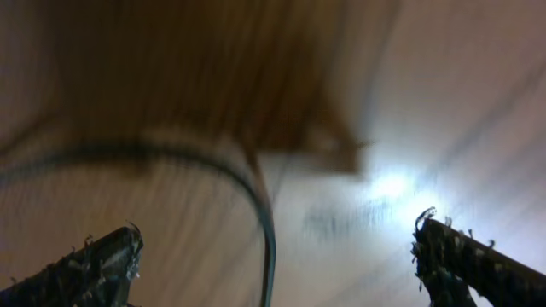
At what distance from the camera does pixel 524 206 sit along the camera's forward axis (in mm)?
127

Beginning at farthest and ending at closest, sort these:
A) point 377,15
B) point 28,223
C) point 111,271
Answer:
point 28,223
point 377,15
point 111,271

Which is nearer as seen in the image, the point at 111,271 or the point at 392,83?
the point at 111,271

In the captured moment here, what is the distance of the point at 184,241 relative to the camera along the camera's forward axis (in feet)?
0.445

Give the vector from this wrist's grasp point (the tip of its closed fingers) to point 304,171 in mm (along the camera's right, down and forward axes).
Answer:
(15, -26, 29)

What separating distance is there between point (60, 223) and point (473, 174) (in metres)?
0.195

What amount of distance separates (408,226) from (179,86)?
0.398ft

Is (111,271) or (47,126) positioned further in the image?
(47,126)

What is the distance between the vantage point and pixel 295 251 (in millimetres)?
137

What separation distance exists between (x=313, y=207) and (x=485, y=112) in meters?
0.083

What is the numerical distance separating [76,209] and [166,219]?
0.043 meters

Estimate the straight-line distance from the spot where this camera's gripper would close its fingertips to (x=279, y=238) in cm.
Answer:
4.0

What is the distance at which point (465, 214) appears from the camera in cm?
12.9

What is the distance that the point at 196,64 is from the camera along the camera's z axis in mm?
110

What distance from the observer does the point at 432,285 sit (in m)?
0.085

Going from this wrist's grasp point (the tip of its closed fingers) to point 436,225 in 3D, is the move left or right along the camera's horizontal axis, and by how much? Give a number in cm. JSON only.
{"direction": "right", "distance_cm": 5.4}

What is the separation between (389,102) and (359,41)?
28mm

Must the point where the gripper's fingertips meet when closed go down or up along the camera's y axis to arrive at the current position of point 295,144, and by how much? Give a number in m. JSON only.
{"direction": "up", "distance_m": 0.038}

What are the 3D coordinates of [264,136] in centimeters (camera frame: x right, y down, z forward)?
(-0.2, -0.6, 11.9)

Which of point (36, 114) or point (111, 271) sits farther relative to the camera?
point (36, 114)

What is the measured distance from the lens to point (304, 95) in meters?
0.113

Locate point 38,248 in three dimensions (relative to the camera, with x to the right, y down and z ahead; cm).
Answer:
(-11.7, 4.9, 13.8)

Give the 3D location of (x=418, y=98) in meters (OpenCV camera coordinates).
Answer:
(0.061, -0.022, 0.113)

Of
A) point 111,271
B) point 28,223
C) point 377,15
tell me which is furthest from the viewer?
point 28,223

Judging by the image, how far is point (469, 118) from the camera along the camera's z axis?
0.378ft

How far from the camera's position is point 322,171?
12.3 centimetres

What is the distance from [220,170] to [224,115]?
0.025m
